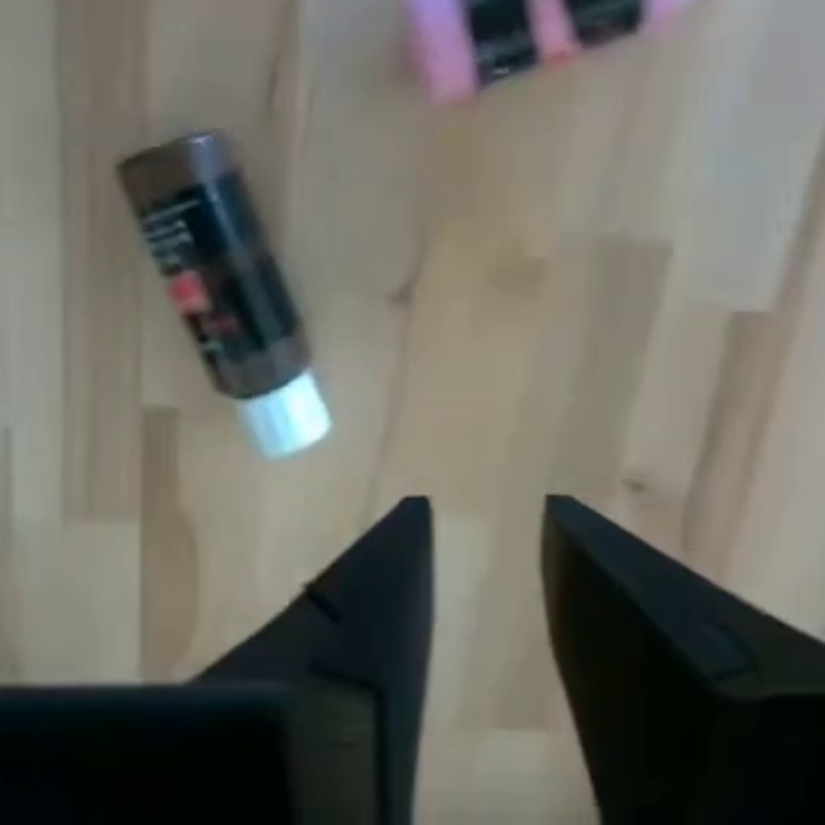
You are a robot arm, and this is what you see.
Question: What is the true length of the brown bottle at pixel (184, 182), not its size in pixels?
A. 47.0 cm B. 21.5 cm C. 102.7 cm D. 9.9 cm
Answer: D

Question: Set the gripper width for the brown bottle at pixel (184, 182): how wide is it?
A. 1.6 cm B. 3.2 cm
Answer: B

